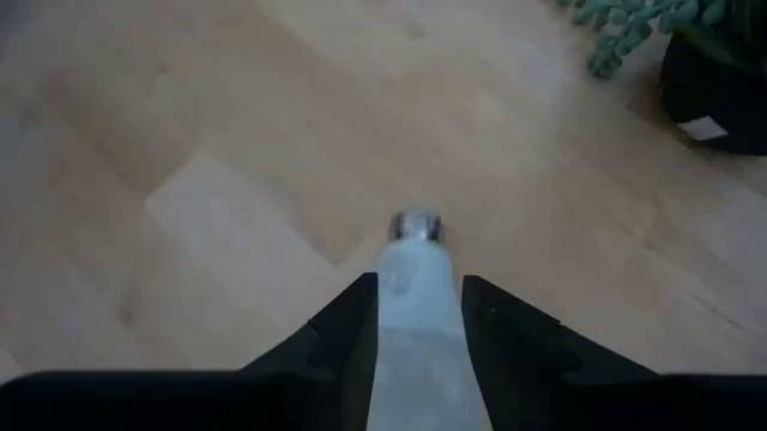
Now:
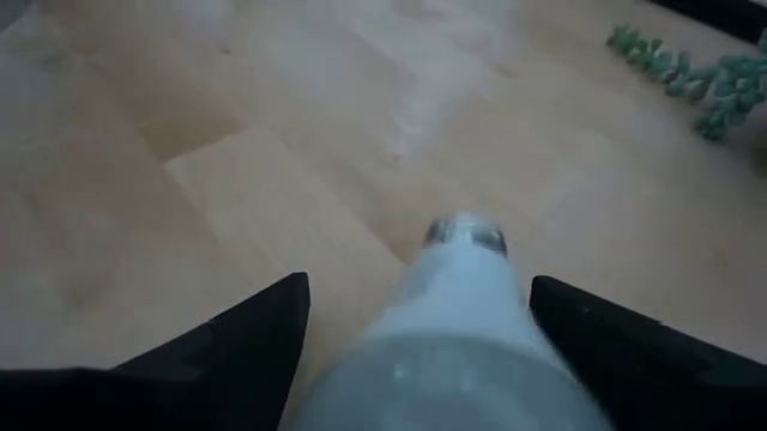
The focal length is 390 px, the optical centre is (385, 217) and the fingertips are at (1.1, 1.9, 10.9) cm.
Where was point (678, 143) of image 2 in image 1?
[571, 88]
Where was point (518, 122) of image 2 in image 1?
[425, 96]
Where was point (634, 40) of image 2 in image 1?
out of view
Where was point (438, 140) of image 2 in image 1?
[354, 136]
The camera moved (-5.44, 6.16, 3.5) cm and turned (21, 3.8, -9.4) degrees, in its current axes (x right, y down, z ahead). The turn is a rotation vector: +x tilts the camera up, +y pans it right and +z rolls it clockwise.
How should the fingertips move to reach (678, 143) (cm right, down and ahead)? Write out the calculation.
Same point in image 1: (571, 88)
Lens distortion: small
Without the rotation = (571, 88) rotated by (-21, -3.8, 9.4) degrees = (540, 264)
Parallax in x = 540 - 678 = -138 px
Pixels from centre = 540 - 385 = 155 px
Depth = (focal length * move right - pixels from centre * move ahead) / parallax = (390 * (-5.44) - 155 * 3.5) / (-138) = (-2121.6 - 542.5) / (-138) = -2664.1 / (-138) = 19.3 cm
Right of the camera ~ 14.8 cm
Down from the camera ~ -3.7 cm
From the fingertips = (right, down, depth) - fingertips = (14.8, -3.7, 19.3) - (1.1, 1.9, 10.9) = (13.7, -5.6, 8.4) cm
Between the fingers? no
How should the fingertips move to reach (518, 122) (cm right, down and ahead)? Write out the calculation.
Same point in image 1: (425, 96)
Lens distortion: small
Without the rotation = (425, 96) rotated by (-21, -3.8, 9.4) degrees = (405, 248)
Parallax in y = 248 - 122 = 126 px
Pixels from centre = 248 - 217 = 31 px
Depth = (focal length * move down - pixels from centre * move ahead) / parallax = (390 * 6.16 - 31 * 3.5) / 126 = (2402.4 - 108.5) / 126 = 2293.9 / 126 = 18.2 cm
Right of the camera = (x - centre x) * depth / focal length = (518 - 385) * 18.2 / 390 = 6.2 cm
Down from the camera = (y - centre y) * depth / focal length = (122 - 217) * 18.2 / 390 = -4.4 cm
From the fingertips = (right, down, depth) - fingertips = (6.2, -4.4, 18.2) - (1.1, 1.9, 10.9) = (5.1, -6.3, 7.3) cm
Between the fingers? no
